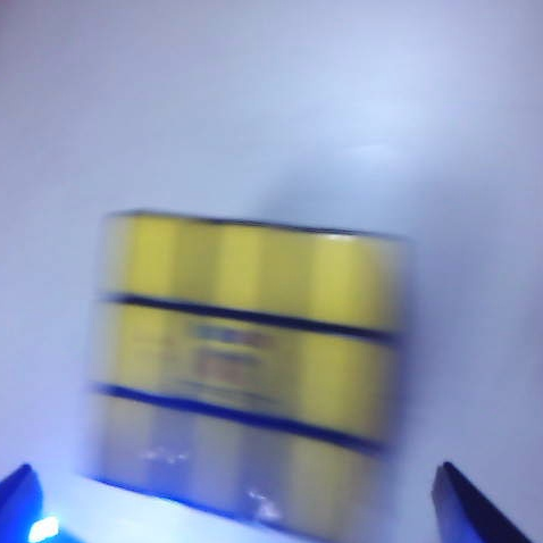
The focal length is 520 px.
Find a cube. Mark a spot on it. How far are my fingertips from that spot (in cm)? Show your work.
Where the fingertips would meet: pixel (237, 472), depth: about 9.6 cm
Cube: pixel (245, 376), depth: about 10.3 cm
Forward = object depth - fingertip depth = 10.3 - 9.6 = 0.7 cm
Right of the fingertips: about 0.1 cm
Down from the fingertips: about -1.6 cm
Total distance = sqrt(forward^2 + right^2 + down^2) = sqrt(0.7^2 + 0.1^2 + (-1.6)^2) = 1.7 cm
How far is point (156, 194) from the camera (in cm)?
17.7
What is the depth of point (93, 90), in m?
0.188
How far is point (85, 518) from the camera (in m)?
0.171
